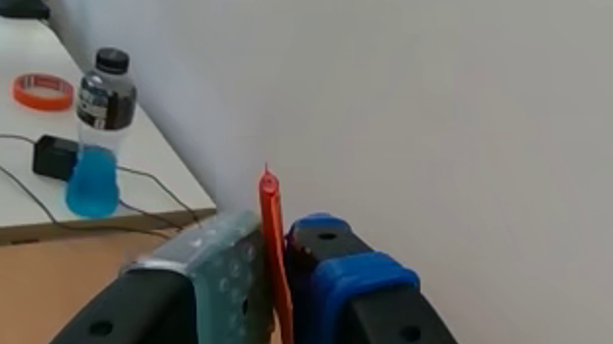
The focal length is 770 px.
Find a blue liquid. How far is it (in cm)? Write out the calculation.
Location: (95, 181)
Opposite edges: (93, 146), (93, 217)
Size in the image = 217 - 146 = 71 px
Real size: about 9.4 cm
Distance from the camera = focal length * real size / size in the image = 770 * 9.4 / 71 = 101.9 cm
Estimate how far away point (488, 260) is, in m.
0.747
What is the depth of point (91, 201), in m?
1.016
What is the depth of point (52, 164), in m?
1.047
